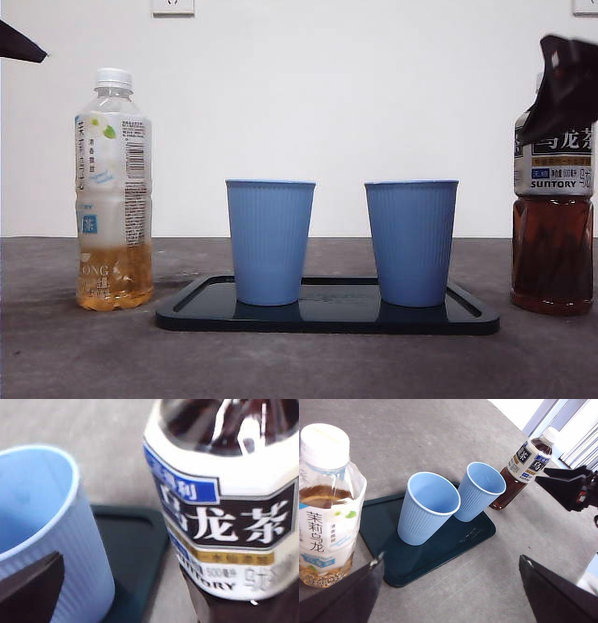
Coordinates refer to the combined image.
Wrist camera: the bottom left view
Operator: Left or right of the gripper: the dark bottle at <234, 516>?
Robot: Right.
